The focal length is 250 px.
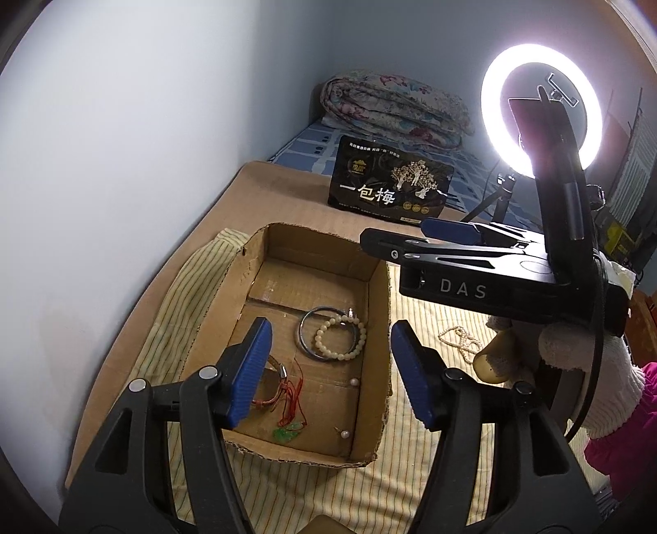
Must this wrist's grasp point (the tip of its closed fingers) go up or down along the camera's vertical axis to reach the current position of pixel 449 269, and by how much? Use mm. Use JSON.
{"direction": "up", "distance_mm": 31}

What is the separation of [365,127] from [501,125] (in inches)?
31.34

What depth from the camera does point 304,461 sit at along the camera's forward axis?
0.141 metres

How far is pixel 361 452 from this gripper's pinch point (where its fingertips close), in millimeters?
140

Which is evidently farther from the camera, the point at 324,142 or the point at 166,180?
the point at 324,142

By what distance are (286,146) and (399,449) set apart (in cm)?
84.1

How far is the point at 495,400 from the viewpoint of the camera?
2.40 inches

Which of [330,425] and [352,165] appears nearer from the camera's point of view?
[330,425]

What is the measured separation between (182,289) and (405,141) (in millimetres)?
1082

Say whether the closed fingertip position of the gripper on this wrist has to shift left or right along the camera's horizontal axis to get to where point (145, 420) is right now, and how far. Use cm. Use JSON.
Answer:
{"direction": "left", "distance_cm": 5.3}

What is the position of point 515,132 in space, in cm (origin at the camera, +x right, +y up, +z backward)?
(31.5, 21.6, -30.4)

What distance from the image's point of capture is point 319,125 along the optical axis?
3.393 feet

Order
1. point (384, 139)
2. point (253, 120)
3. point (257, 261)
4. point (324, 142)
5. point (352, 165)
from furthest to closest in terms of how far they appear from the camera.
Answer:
1. point (384, 139)
2. point (324, 142)
3. point (253, 120)
4. point (352, 165)
5. point (257, 261)

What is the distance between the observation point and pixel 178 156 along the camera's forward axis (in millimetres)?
305

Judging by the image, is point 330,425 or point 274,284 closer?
point 330,425

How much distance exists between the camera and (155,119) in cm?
22.7

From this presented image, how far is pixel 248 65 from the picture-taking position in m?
0.378

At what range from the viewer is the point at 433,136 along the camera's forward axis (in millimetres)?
994

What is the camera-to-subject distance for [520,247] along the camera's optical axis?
124 millimetres

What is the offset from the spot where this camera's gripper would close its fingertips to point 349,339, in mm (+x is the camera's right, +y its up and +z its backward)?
(24, -59, -153)

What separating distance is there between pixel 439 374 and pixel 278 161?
0.702 m

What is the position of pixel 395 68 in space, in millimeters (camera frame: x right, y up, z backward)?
(344, 999, -1019)

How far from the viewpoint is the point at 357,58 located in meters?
1.006

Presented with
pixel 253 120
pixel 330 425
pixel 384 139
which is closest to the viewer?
pixel 330 425

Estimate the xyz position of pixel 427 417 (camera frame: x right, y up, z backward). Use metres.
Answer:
(0.031, -0.050, -0.064)

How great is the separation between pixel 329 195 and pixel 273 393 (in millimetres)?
381

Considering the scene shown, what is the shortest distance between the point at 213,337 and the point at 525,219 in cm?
103.7
